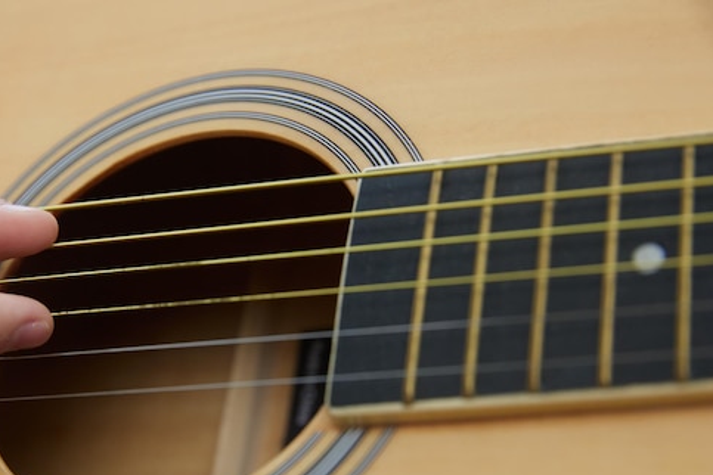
Give me the direct distance from the guitar sound hole at pixel 176,353 to the black fretboard at pixel 532,281. Reply in plain English.
Answer:
About 4.9 inches apart.
How long is the fret wire at pixel 684,269 physically? Reply in plain English.
Answer:
around 1.8 inches
The guitar sound hole at pixel 176,353 is how far from the camera? Reply in plain English.
Answer:
Maybe 15.3 inches.
